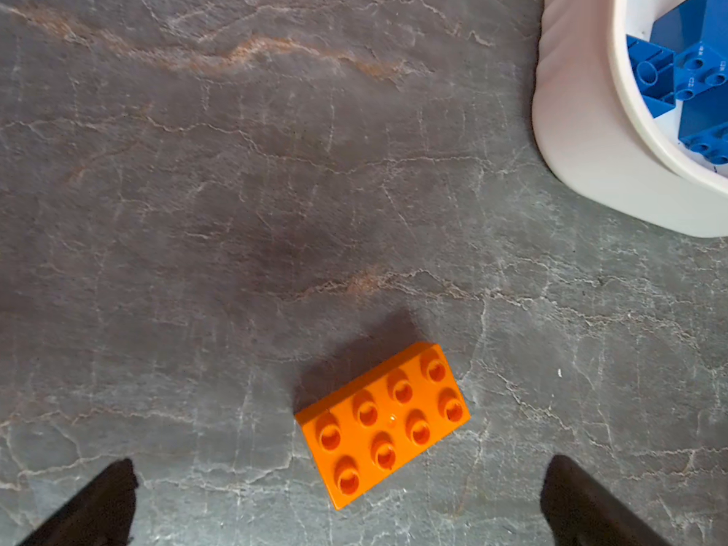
* **left/right shift for the orange lego at pixel column 383, row 425:** Right 1.8 cm.
* **axial distance tip to the orange lego at pixel column 383, row 425:** 5.2 cm.
